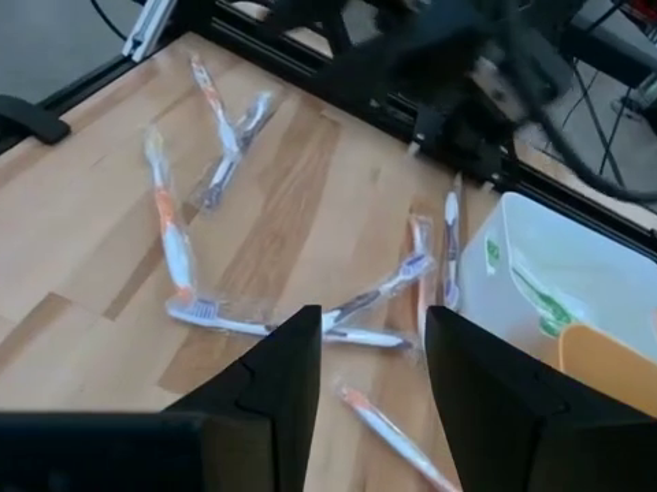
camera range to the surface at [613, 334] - 44 centimetres
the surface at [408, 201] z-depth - 48 centimetres
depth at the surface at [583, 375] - 35 centimetres
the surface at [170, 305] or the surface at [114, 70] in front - the surface at [170, 305]
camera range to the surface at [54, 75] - 167 centimetres
